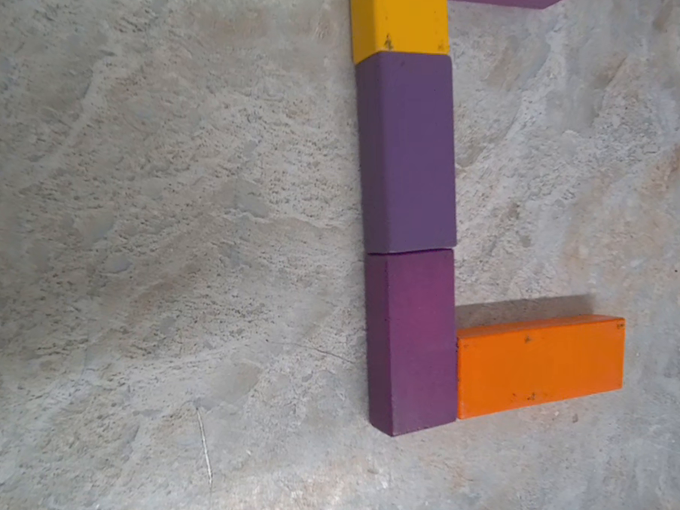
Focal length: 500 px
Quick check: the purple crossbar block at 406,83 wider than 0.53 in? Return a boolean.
true
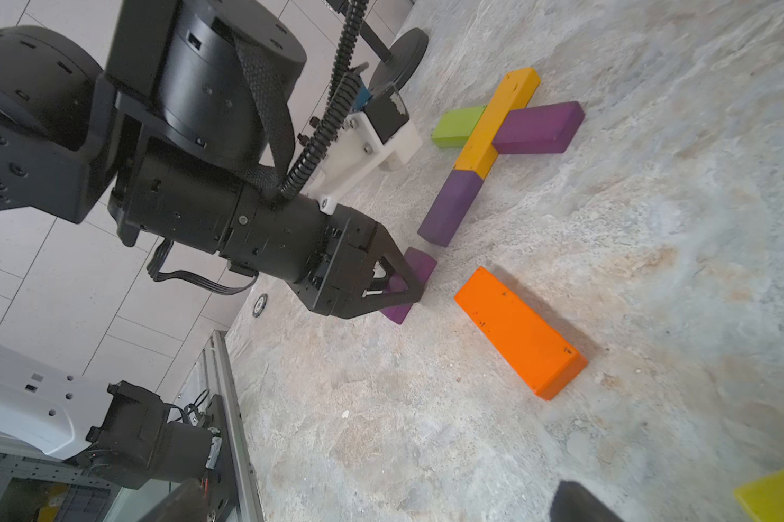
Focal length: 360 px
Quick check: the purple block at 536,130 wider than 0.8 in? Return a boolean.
true
